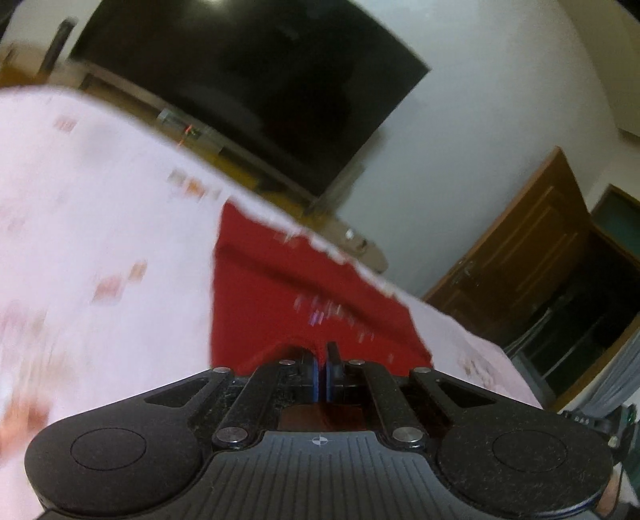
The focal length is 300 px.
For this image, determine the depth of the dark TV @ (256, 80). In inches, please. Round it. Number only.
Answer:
33
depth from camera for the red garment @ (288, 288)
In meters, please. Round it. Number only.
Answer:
0.42
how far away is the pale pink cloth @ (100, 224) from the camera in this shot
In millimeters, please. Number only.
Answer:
252
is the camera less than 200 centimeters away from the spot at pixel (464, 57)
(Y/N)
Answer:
Y
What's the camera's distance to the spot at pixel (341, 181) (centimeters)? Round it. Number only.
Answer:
123
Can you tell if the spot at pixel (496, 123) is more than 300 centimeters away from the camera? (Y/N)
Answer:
N
